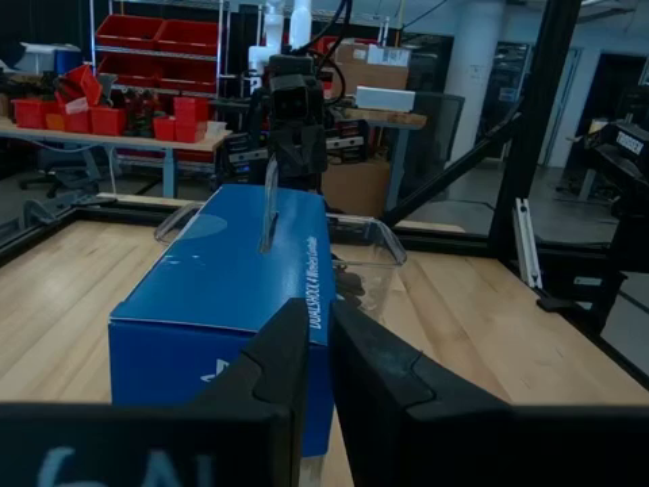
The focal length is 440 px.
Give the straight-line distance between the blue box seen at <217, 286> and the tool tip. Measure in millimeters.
54 millimeters
